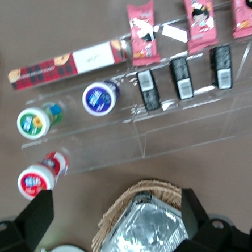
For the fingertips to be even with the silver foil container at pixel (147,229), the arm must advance 13.7 in.
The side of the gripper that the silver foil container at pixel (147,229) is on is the right.
